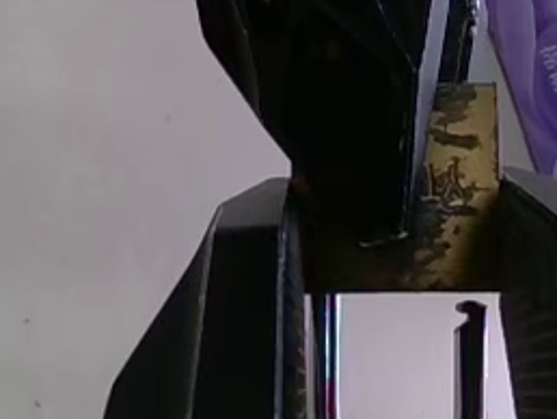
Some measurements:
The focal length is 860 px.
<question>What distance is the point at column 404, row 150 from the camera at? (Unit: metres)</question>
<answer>0.09 metres.</answer>
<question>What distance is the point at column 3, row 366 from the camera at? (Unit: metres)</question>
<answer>0.17 metres.</answer>
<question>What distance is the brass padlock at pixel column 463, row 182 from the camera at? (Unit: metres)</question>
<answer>0.09 metres.</answer>
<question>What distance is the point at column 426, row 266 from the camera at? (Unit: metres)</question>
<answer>0.10 metres.</answer>
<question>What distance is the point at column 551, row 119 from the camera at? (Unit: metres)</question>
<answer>0.28 metres.</answer>
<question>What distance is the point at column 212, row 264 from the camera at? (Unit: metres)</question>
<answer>0.08 metres.</answer>
